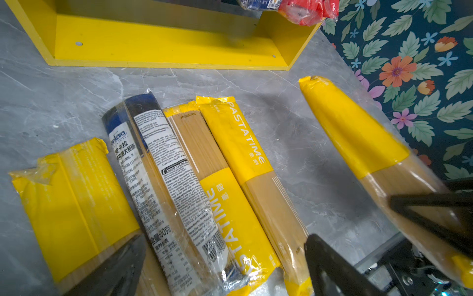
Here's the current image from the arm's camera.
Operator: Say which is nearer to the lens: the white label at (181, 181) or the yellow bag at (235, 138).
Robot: That's the white label.
